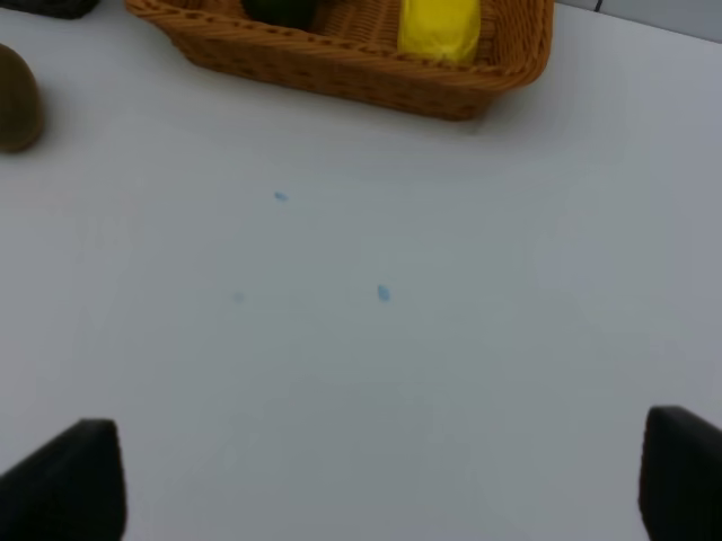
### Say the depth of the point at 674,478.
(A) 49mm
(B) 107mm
B

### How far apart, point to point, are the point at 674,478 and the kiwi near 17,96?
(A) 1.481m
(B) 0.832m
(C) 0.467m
C

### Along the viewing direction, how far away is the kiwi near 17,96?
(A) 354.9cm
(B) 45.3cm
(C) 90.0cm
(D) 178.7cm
B

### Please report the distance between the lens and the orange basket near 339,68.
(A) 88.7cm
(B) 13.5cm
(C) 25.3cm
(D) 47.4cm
D

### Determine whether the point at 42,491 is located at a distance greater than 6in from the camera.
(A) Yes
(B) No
B

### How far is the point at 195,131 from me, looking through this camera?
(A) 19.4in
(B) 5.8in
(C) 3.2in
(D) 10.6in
A

